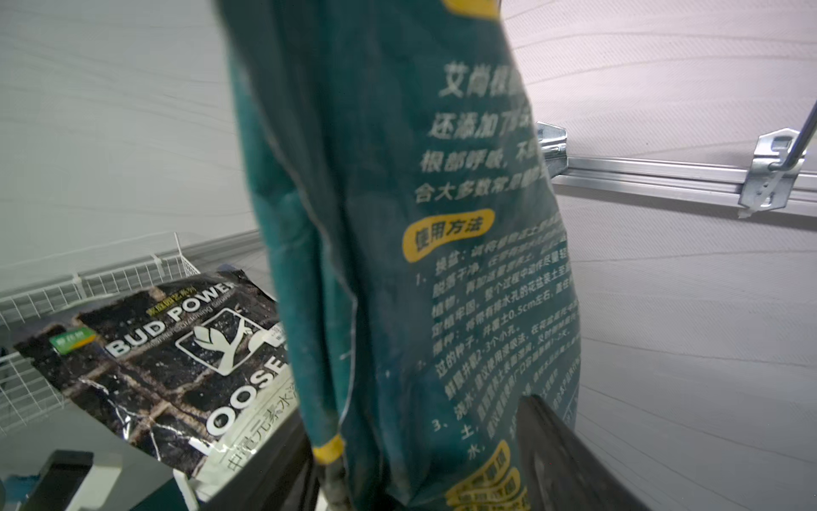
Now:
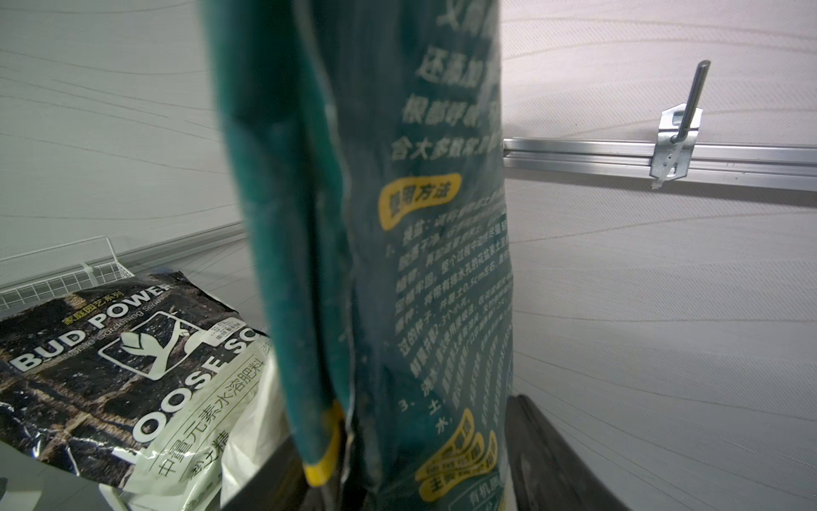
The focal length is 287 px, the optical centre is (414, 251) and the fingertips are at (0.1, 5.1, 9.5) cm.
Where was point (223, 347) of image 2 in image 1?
[283, 348]
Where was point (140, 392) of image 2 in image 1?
[212, 386]
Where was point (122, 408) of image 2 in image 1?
[197, 400]
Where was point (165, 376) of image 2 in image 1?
[233, 372]
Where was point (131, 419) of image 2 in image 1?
[205, 412]
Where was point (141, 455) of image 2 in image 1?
[213, 447]
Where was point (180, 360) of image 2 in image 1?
[245, 358]
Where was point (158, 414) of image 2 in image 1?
[228, 409]
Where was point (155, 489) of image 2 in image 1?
[223, 481]
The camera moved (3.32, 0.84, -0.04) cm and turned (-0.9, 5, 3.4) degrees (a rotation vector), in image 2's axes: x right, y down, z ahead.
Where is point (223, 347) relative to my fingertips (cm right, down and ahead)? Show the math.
In image 1: (283, 348)
Lens distortion: small
With the camera's turn undone = (283, 348) rotated by (0.9, -5, -3.4) degrees = (258, 356)
Parallax in x = 258 − 223 = 35 px
Pixels from centre = 258 − 414 = -156 px
Depth = (focal length × move right − pixels from centre × move ahead) / parallax = (287 × 3.32 − (-156) × (-0.04)) / 35 = (952.84 − 6.24) / 35 = 946.6 / 35 = 27.0 cm
Right of the camera ≈ -18.1 cm
Down from the camera ≈ 8.5 cm
From the fingertips = (right, down, depth) − fingertips = (-18.1, 8.5, 27.0) − (0.1, 5.1, 9.5) = (-18.2, 3.4, 17.5) cm
Would closing now pinch that exact spot? no
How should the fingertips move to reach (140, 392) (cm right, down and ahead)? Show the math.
In image 1: (212, 386)
Lens distortion: small
With the camera's turn undone = (212, 386) rotated by (0.9, -5, -3.4) degrees = (183, 403)
Parallax in x = 183 − 140 = 43 px
Pixels from centre = 183 − 414 = -231 px
Depth = (focal length × move right − pixels from centre × move ahead) / parallax = (287 × 3.32 − (-231) × (-0.04)) / 43 = (952.84 − 9.24) / 43 = 943.6 / 43 = 21.9 cm
Right of the camera ≈ -21.0 cm
Down from the camera ≈ 10.1 cm
From the fingertips = (right, down, depth) − fingertips = (-21.0, 10.1, 21.9) − (0.1, 5.1, 9.5) = (-21.1, 5.0, 12.4) cm
Would closing now pinch that exact spot? no
